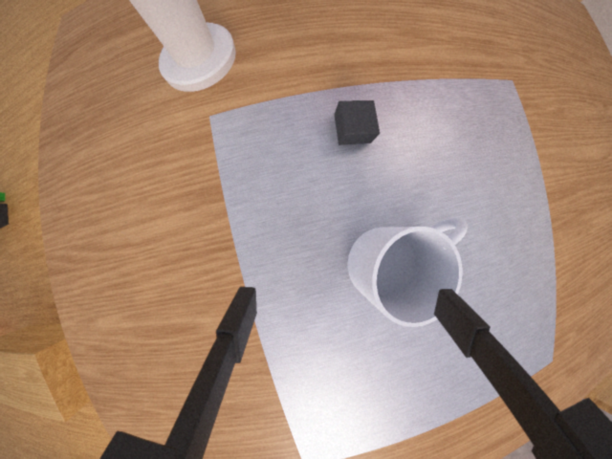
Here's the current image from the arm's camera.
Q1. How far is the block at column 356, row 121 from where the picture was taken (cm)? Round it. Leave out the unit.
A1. 24

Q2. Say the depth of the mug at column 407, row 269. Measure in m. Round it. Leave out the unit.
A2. 0.28

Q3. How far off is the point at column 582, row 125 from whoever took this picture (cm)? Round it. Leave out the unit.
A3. 30

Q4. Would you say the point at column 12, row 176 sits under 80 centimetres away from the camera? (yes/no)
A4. No.

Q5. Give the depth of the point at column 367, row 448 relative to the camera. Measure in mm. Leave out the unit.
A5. 280

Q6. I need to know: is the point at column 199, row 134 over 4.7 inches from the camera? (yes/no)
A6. Yes.

